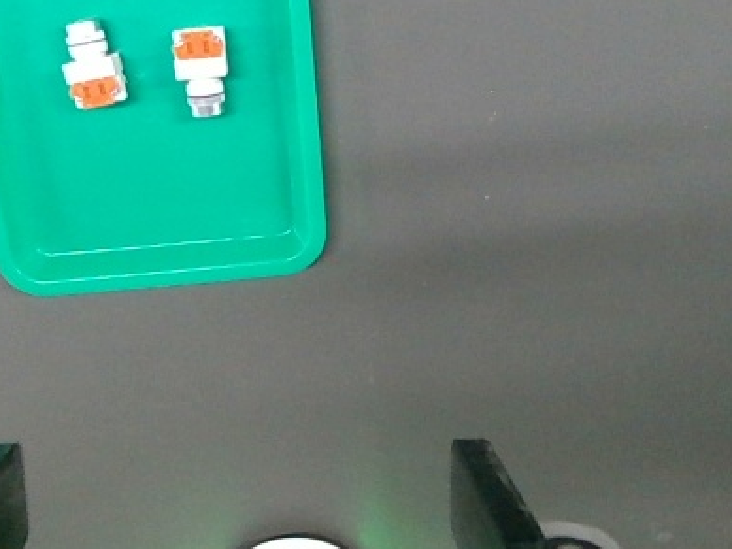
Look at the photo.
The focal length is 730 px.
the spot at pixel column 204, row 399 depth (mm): 657
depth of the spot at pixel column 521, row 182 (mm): 608
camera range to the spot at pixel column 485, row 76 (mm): 569
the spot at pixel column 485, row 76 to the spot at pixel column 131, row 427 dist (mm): 434
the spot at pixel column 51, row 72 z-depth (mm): 526
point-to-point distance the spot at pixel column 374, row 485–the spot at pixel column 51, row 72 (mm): 470
